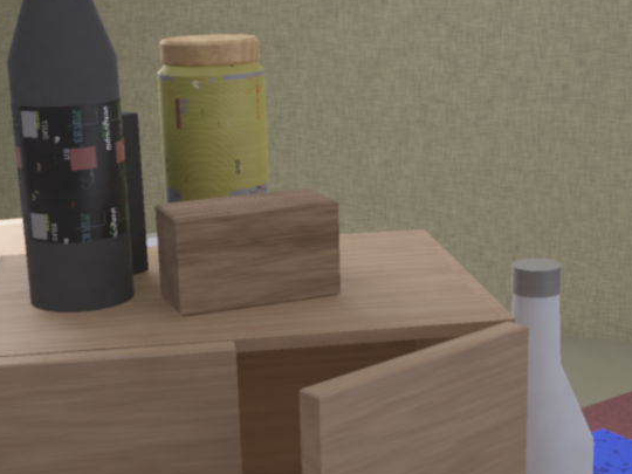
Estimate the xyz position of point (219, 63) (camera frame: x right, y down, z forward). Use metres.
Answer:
(-0.057, -0.103, 0.697)

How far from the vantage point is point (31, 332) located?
617 mm

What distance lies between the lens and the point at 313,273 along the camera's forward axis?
0.66m

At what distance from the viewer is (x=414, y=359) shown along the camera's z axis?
0.56 meters

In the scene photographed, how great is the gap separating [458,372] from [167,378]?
0.14 meters

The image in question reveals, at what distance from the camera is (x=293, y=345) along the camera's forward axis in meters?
0.60

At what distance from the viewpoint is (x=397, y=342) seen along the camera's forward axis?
0.83 meters

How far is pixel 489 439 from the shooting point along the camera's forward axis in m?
0.60

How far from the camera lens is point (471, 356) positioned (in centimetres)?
57.8

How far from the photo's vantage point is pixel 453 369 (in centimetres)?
57.1

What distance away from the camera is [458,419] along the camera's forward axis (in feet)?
1.90

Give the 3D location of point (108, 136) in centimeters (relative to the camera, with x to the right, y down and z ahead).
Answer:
(-11.4, -5.5, 64.1)

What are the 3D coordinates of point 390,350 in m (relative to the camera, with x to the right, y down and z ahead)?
(0.053, 0.081, 0.835)

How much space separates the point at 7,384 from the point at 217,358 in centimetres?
10.4
